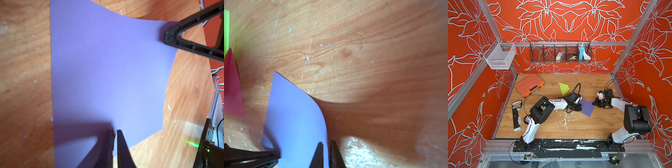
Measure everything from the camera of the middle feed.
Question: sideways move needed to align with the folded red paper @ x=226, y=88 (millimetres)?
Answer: It comes to 250 millimetres left.

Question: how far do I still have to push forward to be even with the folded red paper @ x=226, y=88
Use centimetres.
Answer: 16.1 centimetres or so.

